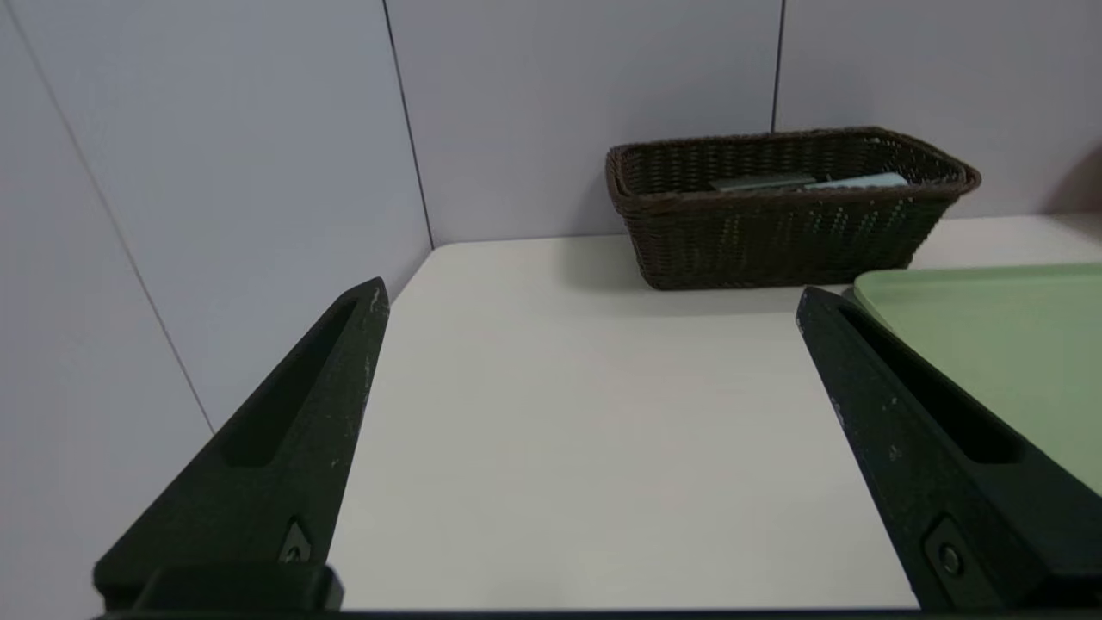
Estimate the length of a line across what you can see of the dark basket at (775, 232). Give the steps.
True size ≈ 25.9 cm
Opposite edges: (623, 218), (958, 199)
Size in the image = sqrt((958 - 623)^2 + (218 - 199)^2) = 336 px
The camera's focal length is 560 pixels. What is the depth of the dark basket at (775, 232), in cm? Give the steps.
Distance from the camera = focal length * true size / size in the image = 560 * 25.9 / 336 = 43.2 cm
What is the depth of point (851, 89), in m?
0.571
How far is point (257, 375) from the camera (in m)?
0.368
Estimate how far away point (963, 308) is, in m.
0.440
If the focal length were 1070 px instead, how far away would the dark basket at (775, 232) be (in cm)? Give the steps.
Distance from the camera = focal length * true size / size in the image = 1070 * 25.9 / 336 = 82.5 cm
